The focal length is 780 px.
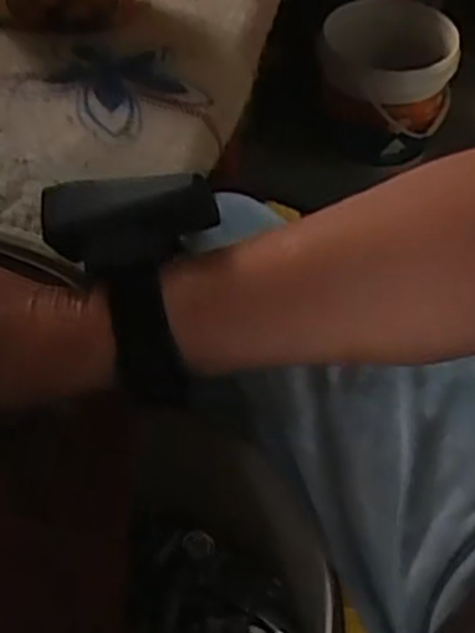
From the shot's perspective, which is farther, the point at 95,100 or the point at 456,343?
the point at 95,100

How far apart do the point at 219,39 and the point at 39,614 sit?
1.342ft

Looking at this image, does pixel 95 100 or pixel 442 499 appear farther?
pixel 95 100

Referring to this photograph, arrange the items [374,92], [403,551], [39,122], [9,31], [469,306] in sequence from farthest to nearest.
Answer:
1. [374,92]
2. [9,31]
3. [39,122]
4. [403,551]
5. [469,306]

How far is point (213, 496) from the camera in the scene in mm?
608

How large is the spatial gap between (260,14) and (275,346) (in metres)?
0.394

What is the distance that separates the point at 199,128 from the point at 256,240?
186 mm

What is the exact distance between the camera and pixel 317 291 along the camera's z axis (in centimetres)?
31.6

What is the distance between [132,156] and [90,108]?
0.047 metres

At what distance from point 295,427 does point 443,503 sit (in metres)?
0.090

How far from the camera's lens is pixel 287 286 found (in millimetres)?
317

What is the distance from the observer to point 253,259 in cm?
31.9

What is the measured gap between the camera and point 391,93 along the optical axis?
1.136 meters

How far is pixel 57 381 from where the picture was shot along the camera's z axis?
31.8 centimetres

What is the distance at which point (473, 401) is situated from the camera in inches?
16.48

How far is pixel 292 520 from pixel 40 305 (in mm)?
275

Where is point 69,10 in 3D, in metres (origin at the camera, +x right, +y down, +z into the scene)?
(-0.115, -0.209, 0.553)

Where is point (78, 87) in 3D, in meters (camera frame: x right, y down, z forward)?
(-0.097, -0.140, 0.492)

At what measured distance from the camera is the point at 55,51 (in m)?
0.533

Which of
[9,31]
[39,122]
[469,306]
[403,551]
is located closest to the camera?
[469,306]

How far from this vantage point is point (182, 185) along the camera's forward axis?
0.320m

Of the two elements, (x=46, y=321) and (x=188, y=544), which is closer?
(x=46, y=321)

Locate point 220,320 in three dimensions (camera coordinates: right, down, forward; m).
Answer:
(-0.007, 0.002, 0.322)
